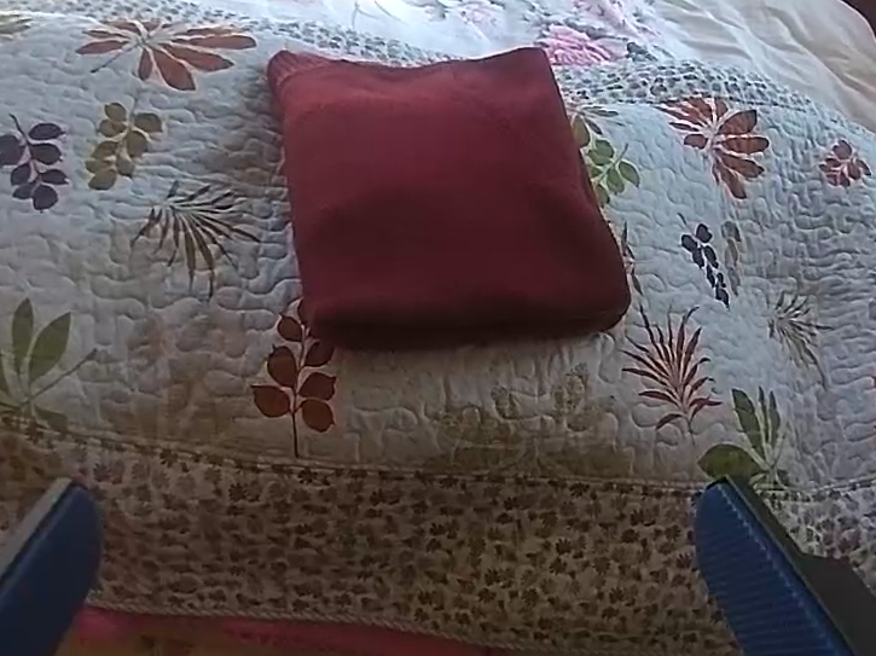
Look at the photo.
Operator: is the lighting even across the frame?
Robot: No, the top of the frame is brighter and the lower part is dim and shadowy.
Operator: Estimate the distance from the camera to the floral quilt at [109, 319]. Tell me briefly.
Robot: The floral quilt at [109, 319] sits about 0.517 metres away.
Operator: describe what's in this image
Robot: A folded dark red cloth item lies on a quilted bedcover with a leaf print, with two blue gripper fingers at the bottom corners.
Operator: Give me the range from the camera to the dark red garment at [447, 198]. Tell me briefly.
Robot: Approximately 0.523 metres.
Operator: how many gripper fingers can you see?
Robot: Two gripper fingers are visible.
